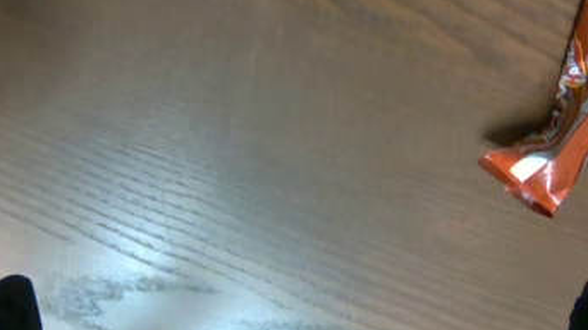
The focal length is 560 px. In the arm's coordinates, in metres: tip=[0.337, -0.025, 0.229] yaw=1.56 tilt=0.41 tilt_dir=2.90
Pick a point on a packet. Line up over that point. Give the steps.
Packet: pixel (537, 167)
Going straight down, the gripper lands at: (260, 144)
Gap right in the picture ≈ 0.153 m
Gap up in the picture ≈ -0.008 m
Picture right, in the arm's axes = (cos(yaw), sin(yaw)) = (cos(1.56), sin(1.56)) = (0.011, 1.000)
Picture up, in the arm's axes = (-sin(yaw), cos(yaw)) = (-1.000, 0.011)
Move = gap right × picture right + gap up × picture up = 0.153 × (0.011, 1.000) + (-0.008) × (-1.000, 0.011) = (0.010, 0.153) m
Target = tip + move = (0.337, -0.025) + (0.010, 0.153) = (0.347, 0.128) m
Length of the move = √(0.010² + 0.153²) = 0.153 m
Lined up already (within 0.02 m)? 0.153 ≥ 0.02, so no
